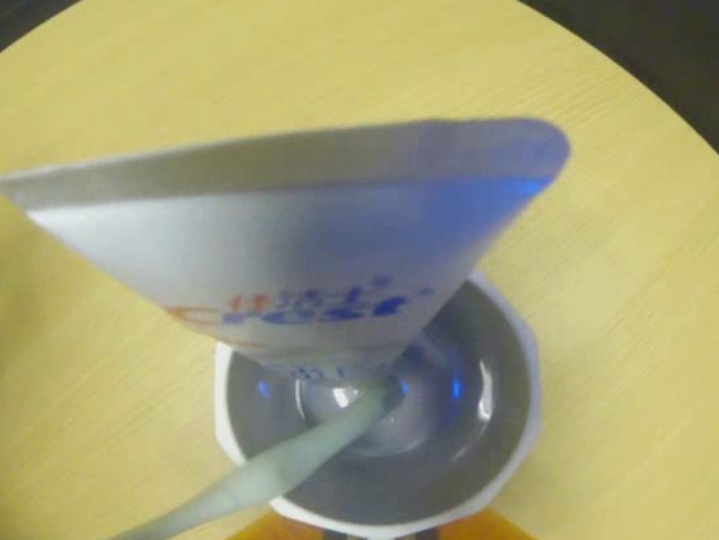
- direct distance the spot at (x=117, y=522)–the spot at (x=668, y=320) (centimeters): 30.9
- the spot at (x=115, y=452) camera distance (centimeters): 15.5
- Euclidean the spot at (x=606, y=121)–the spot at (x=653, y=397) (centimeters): 20.2
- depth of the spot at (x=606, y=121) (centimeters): 23.1
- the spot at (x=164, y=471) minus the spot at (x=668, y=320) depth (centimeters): -2.6
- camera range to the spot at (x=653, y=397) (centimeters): 16.2
